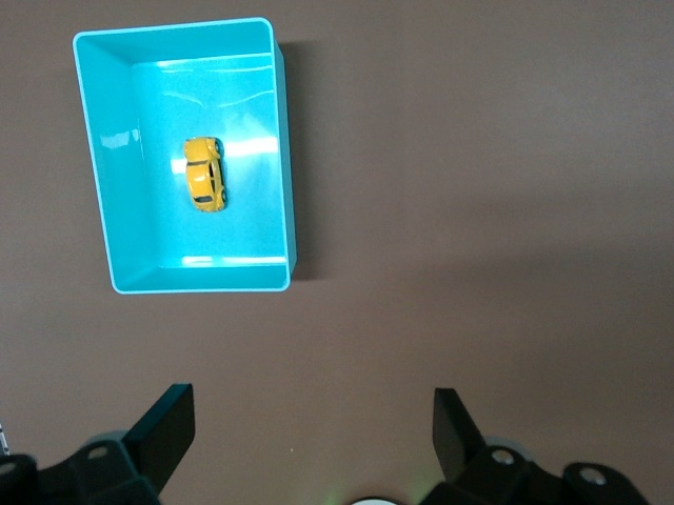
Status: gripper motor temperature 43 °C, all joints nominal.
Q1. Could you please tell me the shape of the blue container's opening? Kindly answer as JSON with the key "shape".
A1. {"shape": "rectangle"}

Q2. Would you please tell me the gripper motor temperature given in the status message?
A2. The gripper motor temperature is 43 °C.

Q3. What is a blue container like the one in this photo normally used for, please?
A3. Holding or storing things

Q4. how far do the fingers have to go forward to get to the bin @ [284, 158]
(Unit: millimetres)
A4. Roughly 377 millimeters.

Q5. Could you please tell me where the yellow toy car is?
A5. In the blue container

